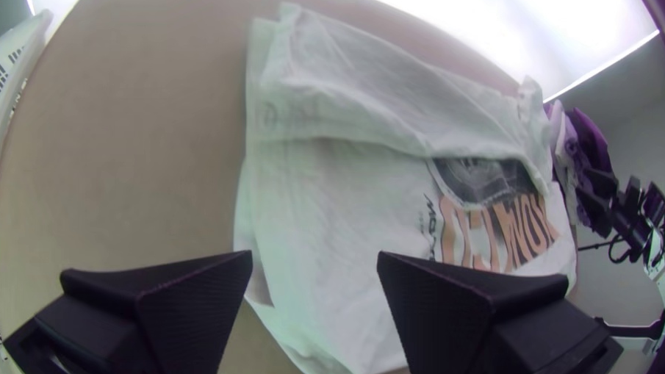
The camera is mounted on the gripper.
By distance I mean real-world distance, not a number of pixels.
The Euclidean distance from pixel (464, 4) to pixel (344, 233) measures 61.8 cm.
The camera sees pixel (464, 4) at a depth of 42.9 cm.
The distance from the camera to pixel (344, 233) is 19.9 cm.
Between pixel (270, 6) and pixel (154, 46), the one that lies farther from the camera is pixel (270, 6).
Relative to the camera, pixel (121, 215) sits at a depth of 13.5 cm.
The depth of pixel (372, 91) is 24.7 cm.
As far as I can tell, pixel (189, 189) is 16.2 cm from the camera.
